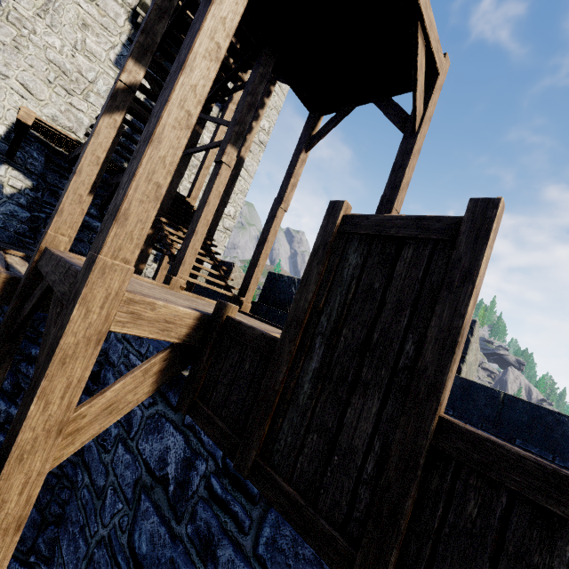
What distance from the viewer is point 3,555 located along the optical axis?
200cm

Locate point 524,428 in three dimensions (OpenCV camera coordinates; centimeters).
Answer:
(320, 191, 378)

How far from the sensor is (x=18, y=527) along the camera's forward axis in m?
2.03

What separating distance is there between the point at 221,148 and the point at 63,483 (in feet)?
20.3

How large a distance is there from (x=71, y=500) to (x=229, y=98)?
12181 millimetres

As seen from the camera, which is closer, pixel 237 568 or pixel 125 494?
pixel 237 568

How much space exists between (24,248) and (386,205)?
10418mm

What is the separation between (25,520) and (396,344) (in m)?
2.90

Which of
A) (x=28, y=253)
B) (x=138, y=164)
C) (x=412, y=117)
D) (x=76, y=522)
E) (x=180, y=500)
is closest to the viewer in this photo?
(x=138, y=164)

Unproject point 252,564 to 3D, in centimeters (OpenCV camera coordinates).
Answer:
(-22, 187, 190)

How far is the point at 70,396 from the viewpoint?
6.90 ft

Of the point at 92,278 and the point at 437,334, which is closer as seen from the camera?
the point at 437,334

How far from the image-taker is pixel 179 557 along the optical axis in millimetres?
2309

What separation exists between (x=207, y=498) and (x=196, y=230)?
4576 mm

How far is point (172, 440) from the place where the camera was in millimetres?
2812

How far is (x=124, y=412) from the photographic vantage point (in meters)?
2.49

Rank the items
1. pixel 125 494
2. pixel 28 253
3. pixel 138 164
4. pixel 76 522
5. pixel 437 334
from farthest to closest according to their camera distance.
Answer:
pixel 28 253 > pixel 76 522 > pixel 125 494 > pixel 138 164 > pixel 437 334

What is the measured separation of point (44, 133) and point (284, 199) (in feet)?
25.2

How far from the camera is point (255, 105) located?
20.0 feet

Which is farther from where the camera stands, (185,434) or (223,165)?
(223,165)

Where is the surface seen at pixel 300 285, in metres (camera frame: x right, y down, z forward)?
(0.12, 0.01, 2.27)

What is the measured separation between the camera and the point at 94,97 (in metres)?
9.81

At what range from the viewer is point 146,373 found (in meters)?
2.55
